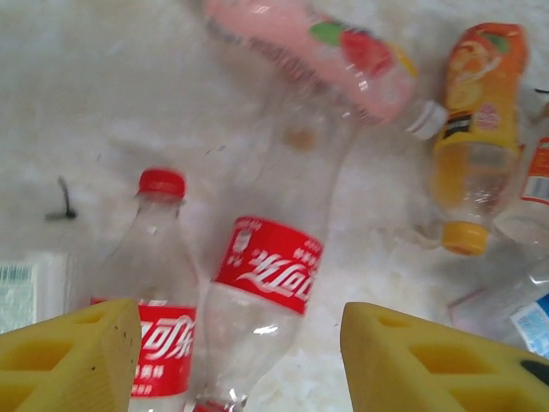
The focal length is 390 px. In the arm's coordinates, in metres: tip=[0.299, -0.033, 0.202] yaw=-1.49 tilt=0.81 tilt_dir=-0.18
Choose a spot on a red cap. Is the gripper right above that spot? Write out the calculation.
Red cap: pixel (158, 179)
Going straight down, the gripper lands at: (177, 311)
Error right in the image ≈ -0.016 m
Error up in the image ≈ 0.078 m
Image right, in the arm's axes = (cos(yaw), sin(yaw)) = (cos(-1.49), sin(-1.49)) = (0.081, -0.997)
Image up, in the arm's axes = (-sin(yaw), cos(yaw)) = (0.997, 0.081)
Move = error right × image right + error up × image up = -0.016 × (0.081, -0.997) + 0.078 × (0.997, 0.081) = (0.076, 0.022) m
New position = tip + move = (0.299, -0.033) + (0.076, 0.022) = (0.375, -0.011) m
Distance to move = √(0.076² + 0.022²) = 0.079 m
Lined up (within 0.02 m)? 0.079 ≥ 0.02, so no
